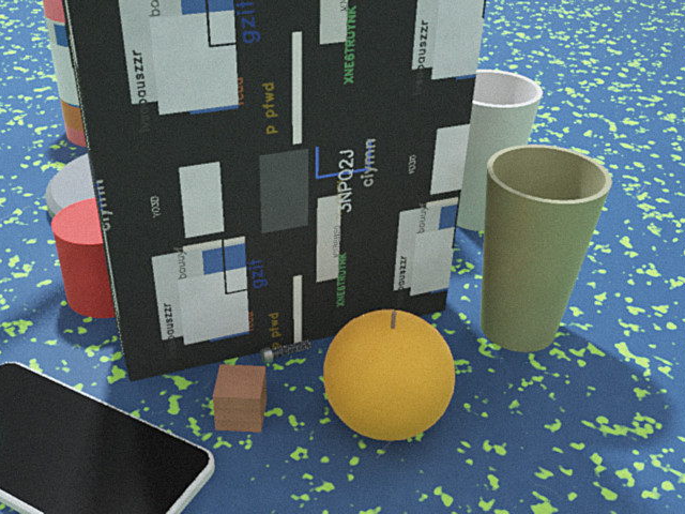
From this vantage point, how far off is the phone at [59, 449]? 409 mm.
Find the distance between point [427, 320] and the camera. 518 mm.
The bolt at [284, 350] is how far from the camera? 480 mm.
